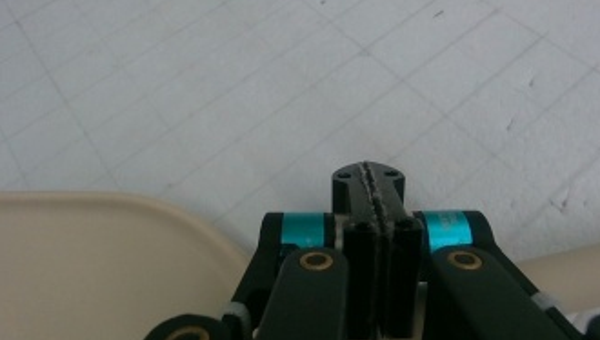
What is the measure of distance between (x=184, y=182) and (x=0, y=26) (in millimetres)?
123

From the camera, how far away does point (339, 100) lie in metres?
0.133

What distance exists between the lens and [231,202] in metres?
0.121

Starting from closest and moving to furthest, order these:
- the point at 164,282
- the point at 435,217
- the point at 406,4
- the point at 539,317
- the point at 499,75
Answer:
the point at 539,317
the point at 435,217
the point at 164,282
the point at 499,75
the point at 406,4

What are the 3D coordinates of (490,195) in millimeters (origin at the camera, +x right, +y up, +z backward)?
(54, -7, -109)

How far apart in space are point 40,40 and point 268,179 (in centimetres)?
12.1

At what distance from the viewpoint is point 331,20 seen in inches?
5.92

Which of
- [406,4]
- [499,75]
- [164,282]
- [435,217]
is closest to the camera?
[435,217]

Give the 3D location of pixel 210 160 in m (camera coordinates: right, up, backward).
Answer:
(-0.029, 0.003, -0.129)

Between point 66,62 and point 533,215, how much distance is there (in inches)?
6.85

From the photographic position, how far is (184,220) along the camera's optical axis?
103mm

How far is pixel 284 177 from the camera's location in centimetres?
12.2

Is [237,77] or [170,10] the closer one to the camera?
[237,77]

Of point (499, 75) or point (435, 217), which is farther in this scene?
point (499, 75)

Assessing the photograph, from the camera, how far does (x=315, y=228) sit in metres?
0.076

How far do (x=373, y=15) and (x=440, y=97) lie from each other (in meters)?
0.044

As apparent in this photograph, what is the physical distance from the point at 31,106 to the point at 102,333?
3.92 inches

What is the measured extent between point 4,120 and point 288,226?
132mm

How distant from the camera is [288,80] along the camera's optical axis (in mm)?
140

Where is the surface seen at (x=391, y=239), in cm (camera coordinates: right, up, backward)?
(1.7, -1.3, -7.0)

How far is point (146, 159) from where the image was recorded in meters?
0.133

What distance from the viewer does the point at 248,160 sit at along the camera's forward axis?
0.416 ft

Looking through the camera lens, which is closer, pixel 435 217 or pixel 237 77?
pixel 435 217
